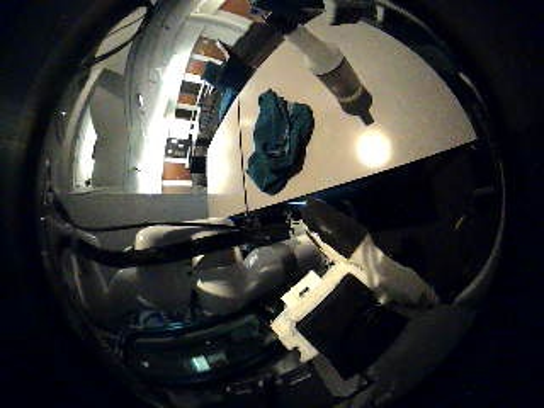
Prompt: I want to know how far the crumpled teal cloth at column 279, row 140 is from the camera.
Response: 40.8 cm

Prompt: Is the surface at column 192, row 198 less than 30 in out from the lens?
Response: nope

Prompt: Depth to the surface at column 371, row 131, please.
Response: 21.2 cm

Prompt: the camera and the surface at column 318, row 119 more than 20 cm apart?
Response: yep

